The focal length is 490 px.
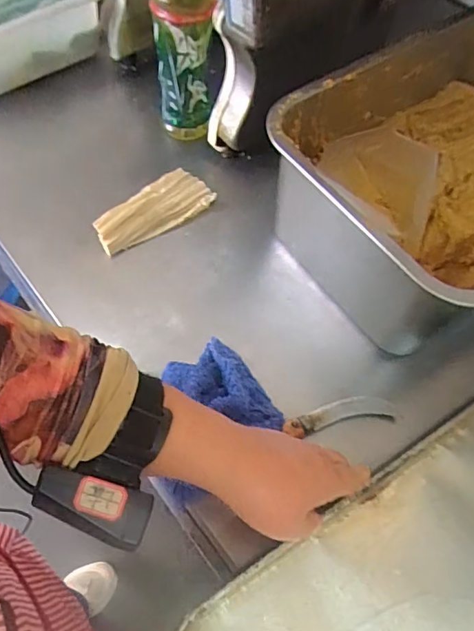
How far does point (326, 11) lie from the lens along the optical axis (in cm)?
56.4

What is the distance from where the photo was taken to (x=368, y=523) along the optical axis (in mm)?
405

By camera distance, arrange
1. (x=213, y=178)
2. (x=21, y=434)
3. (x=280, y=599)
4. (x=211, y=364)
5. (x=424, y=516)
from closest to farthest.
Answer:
(x=21, y=434) < (x=280, y=599) < (x=424, y=516) < (x=211, y=364) < (x=213, y=178)

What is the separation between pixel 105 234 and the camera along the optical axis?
21.39 inches

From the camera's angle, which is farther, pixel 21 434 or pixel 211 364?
pixel 211 364

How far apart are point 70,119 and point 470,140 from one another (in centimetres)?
51.9

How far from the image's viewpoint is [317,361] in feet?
1.698

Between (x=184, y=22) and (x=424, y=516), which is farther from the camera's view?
(x=184, y=22)

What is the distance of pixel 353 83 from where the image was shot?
0.508 meters

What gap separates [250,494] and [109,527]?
94mm

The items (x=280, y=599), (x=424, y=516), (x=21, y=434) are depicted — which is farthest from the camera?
(x=424, y=516)

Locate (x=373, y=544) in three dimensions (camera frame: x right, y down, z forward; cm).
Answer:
(11.1, 18.8, 39.9)

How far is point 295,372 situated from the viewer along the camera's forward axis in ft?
1.687

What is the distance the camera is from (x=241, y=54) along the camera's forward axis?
1.664 feet

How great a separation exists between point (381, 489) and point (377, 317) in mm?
166

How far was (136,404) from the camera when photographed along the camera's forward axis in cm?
29.4

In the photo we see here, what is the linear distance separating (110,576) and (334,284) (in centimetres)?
88.3

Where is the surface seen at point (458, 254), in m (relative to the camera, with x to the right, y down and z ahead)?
(0.236, -0.064, 0.547)

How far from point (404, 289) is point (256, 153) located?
301mm

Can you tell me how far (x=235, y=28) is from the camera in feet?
1.560

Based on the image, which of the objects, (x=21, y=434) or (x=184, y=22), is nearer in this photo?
(x=21, y=434)

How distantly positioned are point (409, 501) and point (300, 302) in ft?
0.737

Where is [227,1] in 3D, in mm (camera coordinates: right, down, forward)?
(-10, -293, 475)
